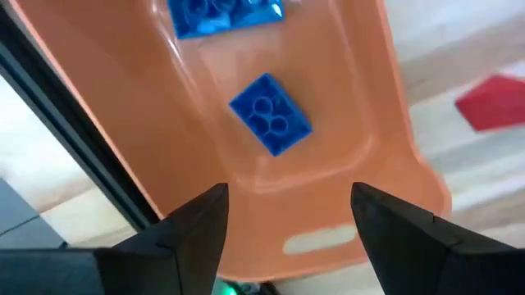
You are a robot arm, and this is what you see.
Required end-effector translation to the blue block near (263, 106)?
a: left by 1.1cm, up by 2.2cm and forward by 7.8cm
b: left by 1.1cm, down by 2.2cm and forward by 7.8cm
a: left by 1.1cm, up by 2.2cm and forward by 7.8cm
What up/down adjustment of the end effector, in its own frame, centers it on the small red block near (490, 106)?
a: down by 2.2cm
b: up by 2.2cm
b: up by 2.2cm
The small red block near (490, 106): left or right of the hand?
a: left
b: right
b: right
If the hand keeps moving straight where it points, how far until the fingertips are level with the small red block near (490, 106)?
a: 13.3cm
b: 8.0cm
b: 8.0cm
